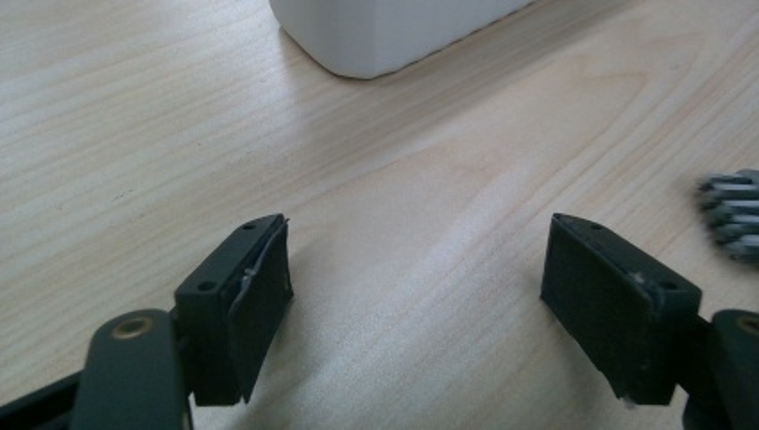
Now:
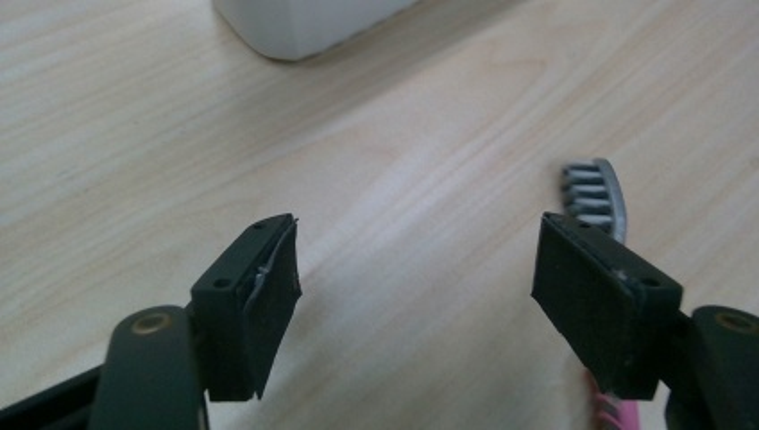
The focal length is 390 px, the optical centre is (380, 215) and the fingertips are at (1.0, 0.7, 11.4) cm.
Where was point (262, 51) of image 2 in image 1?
[333, 69]
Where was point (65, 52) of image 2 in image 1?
[131, 79]
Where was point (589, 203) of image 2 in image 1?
[752, 220]
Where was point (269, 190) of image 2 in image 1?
[348, 214]
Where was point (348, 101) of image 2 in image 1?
[430, 118]
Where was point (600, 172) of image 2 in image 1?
[753, 185]
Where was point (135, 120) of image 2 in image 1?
[198, 142]
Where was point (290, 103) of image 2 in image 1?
[366, 121]
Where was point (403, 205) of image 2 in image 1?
[508, 229]
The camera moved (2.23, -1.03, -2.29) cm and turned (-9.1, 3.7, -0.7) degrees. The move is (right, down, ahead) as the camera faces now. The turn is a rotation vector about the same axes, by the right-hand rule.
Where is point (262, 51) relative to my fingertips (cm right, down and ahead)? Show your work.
Match in image 1: (333, 69)
Lens distortion: small
Corrected for the turn = (333, 69) rotated by (9.1, -3.7, 0.7) degrees = (305, -10)
Shift in y = -10 - 51 = -61 px
Pixels from centre = -10 - 215 = -225 px
Depth = (focal length * move down - pixels from centre * move ahead) / shift = (390 * (-1.03) - (-225) * (-2.29)) / (-61) = (-401.7 - 515.25) / (-61) = -916.95 / (-61) = 15.0 cm
Right of the camera = (x - centre x) * depth / focal length = (262 - 380) * 15.0 / 390 = -4.5 cm
Down from the camera = (y - centre y) * depth / focal length = (51 - 215) * 15.0 / 390 = -6.3 cm
Offset = (right, down, depth) - fingertips = (-4.5, -6.3, 15.0) - (1.0, 0.7, 11.4) = (-5.5, -7.0, 3.6) cm
Would the fingertips close on that exact spot? no
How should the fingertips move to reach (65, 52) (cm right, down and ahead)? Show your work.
Match in image 1: (131, 79)
Lens distortion: small
Corrected for the turn = (131, 79) rotated by (9.1, -3.7, 0.7) degrees = (75, -8)
Shift in y = -8 - 52 = -60 px
Pixels from centre = -8 - 215 = -223 px
Depth = (focal length * move down - pixels from centre * move ahead) / shift = (390 * (-1.03) - (-223) * (-2.29)) / (-60) = (-401.7 - 510.67) / (-60) = -912.37 / (-60) = 15.2 cm
Right of the camera = (x - centre x) * depth / focal length = (65 - 380) * 15.2 / 390 = -12.3 cm
Down from the camera = (y - centre y) * depth / focal length = (52 - 215) * 15.2 / 390 = -6.4 cm
Offset = (right, down, depth) - fingertips = (-12.3, -6.4, 15.2) - (1.0, 0.7, 11.4) = (-13.3, -7.1, 3.8) cm
Would the fingertips close on that exact spot? no
